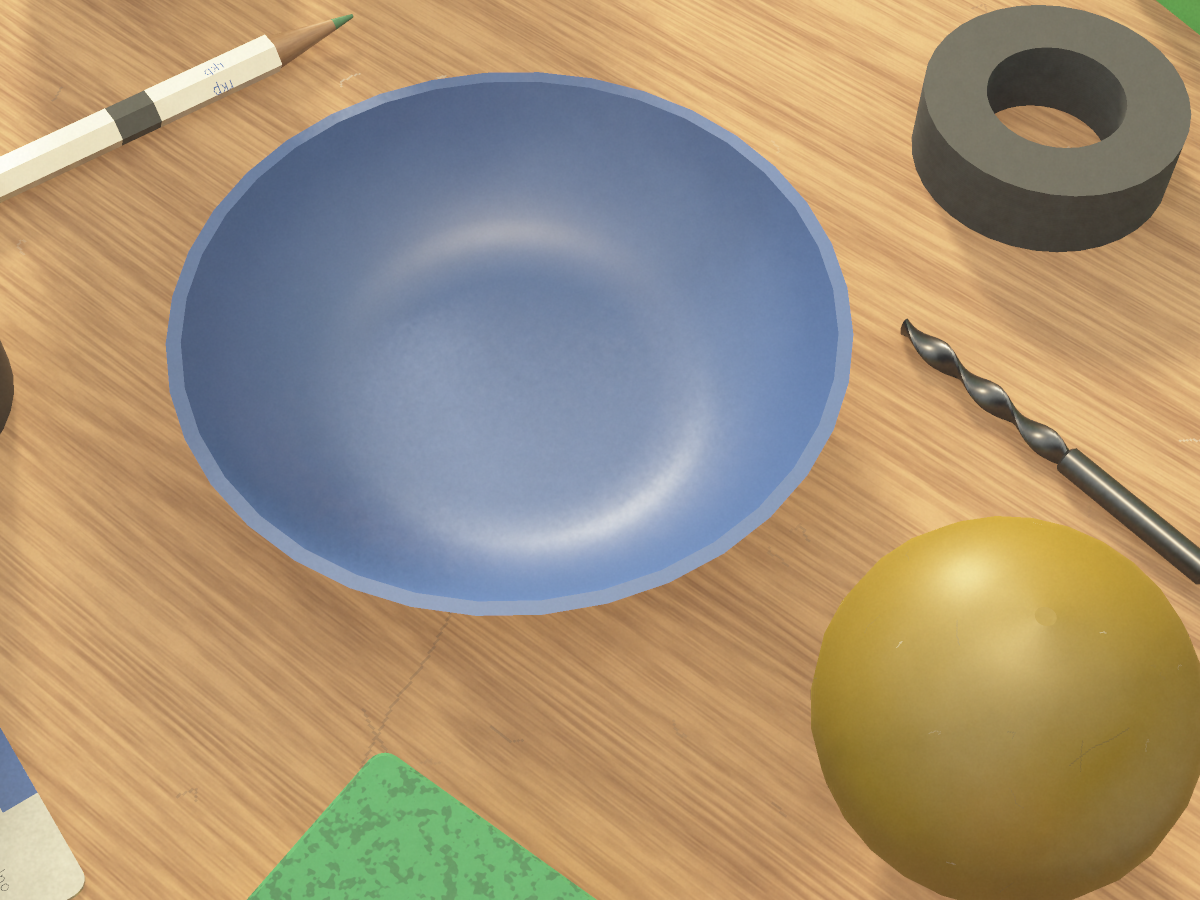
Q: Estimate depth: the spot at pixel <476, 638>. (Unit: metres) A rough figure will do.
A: 0.36
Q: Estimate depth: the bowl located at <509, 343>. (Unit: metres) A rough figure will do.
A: 0.39
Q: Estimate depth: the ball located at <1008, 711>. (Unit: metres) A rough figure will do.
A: 0.28
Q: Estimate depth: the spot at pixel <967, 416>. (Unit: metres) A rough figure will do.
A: 0.39
